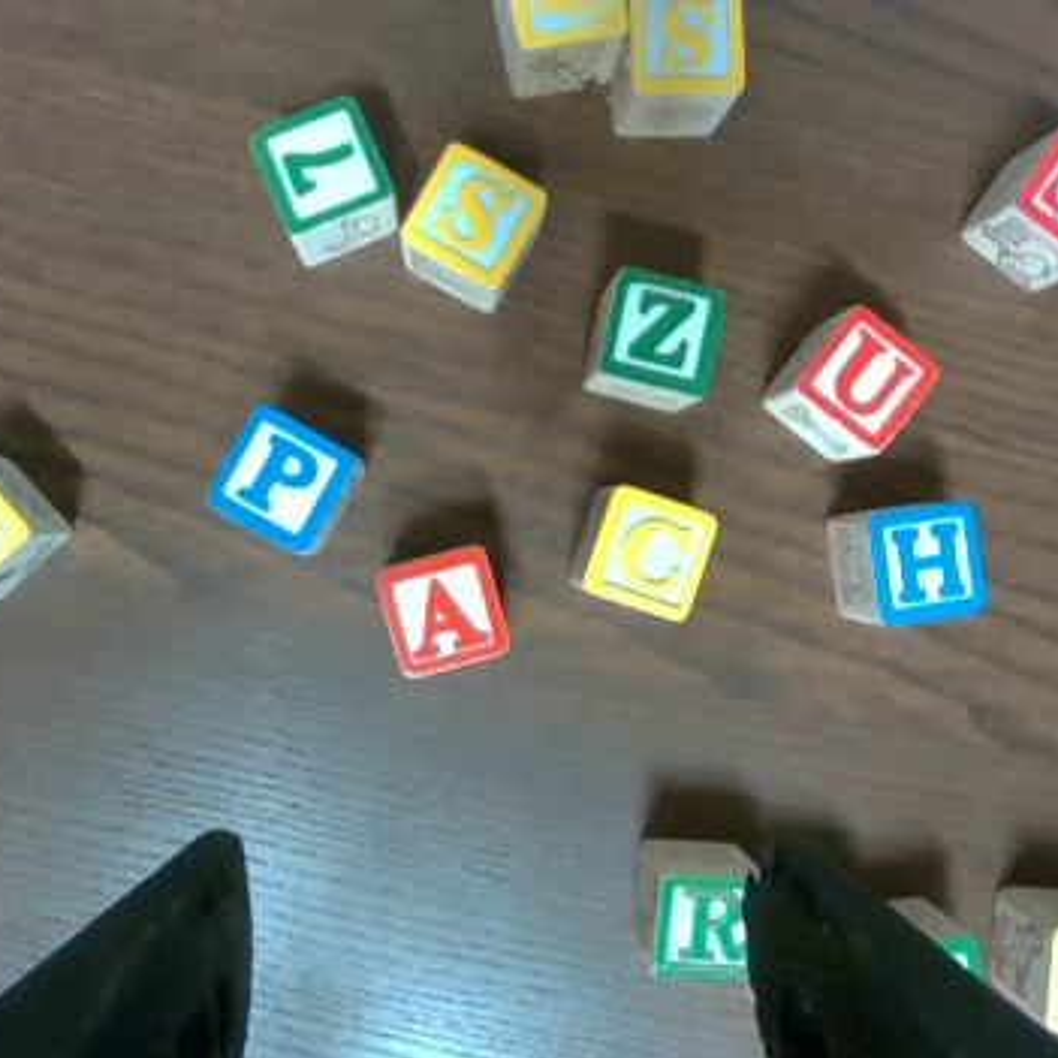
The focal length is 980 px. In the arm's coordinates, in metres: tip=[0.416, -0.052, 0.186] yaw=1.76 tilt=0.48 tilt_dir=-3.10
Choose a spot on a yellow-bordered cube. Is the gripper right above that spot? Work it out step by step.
Yellow-bordered cube: at (649, 538)
Going straight down, the gripper lands at: (440, 682)
Error right in the picture: about 0.055 m
Error up in the picture: about 0.038 m
Picture right, in the arm's axes = (cos(yaw), sin(yaw)) = (cos(1.76), sin(1.76)) = (-0.188, 0.982)
Picture up, in the arm's axes = (-sin(yaw), cos(yaw)) = (-0.982, -0.188)
Move = error right * picture right + error up * picture up = 0.055 * (-0.188, 0.982) + 0.038 * (-0.982, -0.188) = (-0.048, 0.047) m
Goal = tip + move = (0.416, -0.052) + (-0.048, 0.047) = (0.368, -0.005) m
Distance to move = sqrt((-0.048)^2 + 0.047^2) = 0.067 m
Lined up (within 0.02 m)? 0.067 >= 0.02, so no
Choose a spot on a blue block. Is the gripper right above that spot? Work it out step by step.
Blue block: at (281, 492)
Going straight down, the gripper lands at: (440, 682)
Error right in the picture: about -0.042 m
Error up in the picture: about 0.049 m
Picture right, in the arm's axes = (cos(yaw), sin(yaw)) = (cos(1.76), sin(1.76)) = (-0.188, 0.982)
Picture up, in the arm's axes = (-sin(yaw), cos(yaw)) = (-0.982, -0.188)
Move = error right * picture right + error up * picture up = -0.042 * (-0.188, 0.982) + 0.049 * (-0.982, -0.188) = (-0.040, -0.050) m
Goal = tip + move = (0.416, -0.052) + (-0.040, -0.050) = (0.376, -0.102) m
Distance to move = sqrt((-0.040)^2 + (-0.050)^2) = 0.064 m
Lined up (within 0.02 m)? 0.064 >= 0.02, so no
